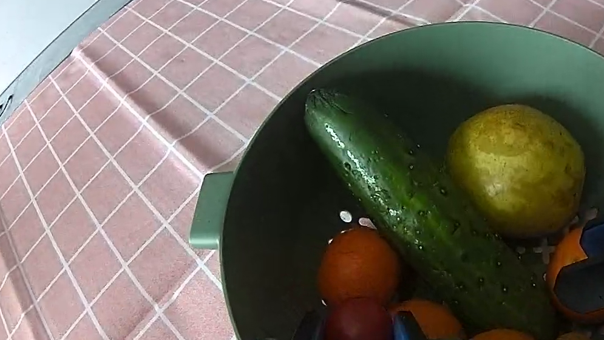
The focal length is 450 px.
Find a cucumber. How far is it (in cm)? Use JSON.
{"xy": [407, 192], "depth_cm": 18.1}
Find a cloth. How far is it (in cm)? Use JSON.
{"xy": [56, 266], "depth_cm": 27.1}
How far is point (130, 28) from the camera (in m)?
0.394
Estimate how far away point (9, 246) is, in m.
0.288
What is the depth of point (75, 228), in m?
0.283
